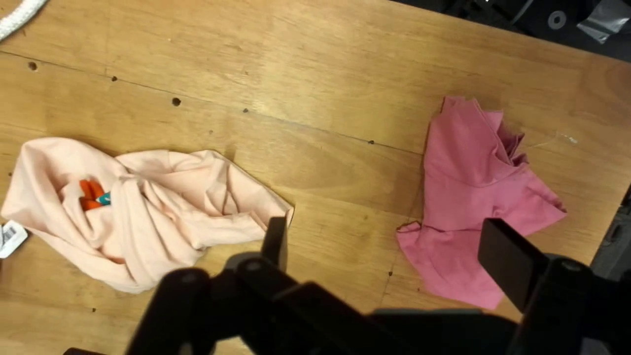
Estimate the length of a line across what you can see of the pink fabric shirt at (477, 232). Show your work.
True size ≈ 20.1 cm
Endpoints: (457, 299), (509, 132)
Size in pixels = sqrt((509 - 457)^2 + (299 - 132)^2) = 175 px
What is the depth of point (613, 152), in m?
0.398
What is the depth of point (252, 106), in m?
0.401
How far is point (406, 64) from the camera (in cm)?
38.2
